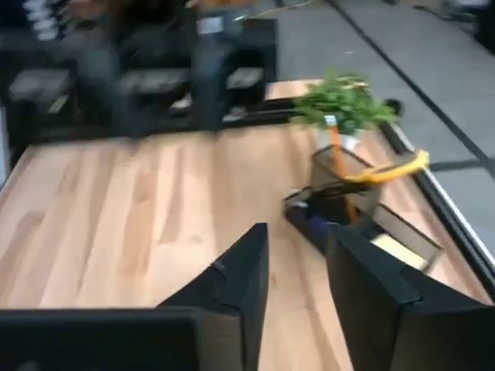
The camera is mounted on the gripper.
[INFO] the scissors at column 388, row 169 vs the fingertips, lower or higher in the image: higher
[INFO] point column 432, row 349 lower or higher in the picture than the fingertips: lower
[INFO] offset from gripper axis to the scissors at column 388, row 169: right: 132 millimetres; down: 74 millimetres
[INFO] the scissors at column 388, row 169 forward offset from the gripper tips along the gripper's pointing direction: 297 millimetres
